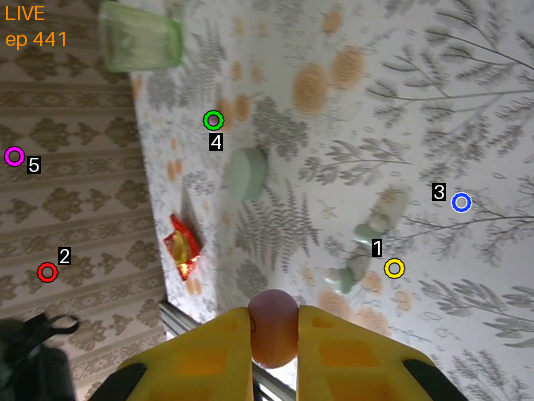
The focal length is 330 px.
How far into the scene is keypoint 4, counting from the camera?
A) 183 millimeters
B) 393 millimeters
B
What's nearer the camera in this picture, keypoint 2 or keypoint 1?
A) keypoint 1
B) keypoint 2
A
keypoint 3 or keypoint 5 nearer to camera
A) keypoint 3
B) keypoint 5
A
